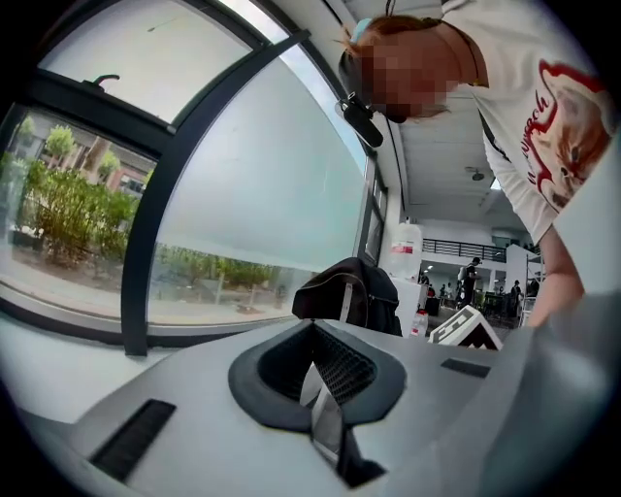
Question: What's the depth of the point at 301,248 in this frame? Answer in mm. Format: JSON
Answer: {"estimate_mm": 952}

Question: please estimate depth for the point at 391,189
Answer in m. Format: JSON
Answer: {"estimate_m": 2.729}

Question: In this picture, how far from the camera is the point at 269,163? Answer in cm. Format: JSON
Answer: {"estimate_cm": 66.7}

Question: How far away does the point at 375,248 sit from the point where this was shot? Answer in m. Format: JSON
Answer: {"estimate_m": 2.305}

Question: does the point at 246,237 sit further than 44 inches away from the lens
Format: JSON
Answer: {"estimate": false}

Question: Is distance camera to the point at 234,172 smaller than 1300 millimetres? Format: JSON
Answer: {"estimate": true}

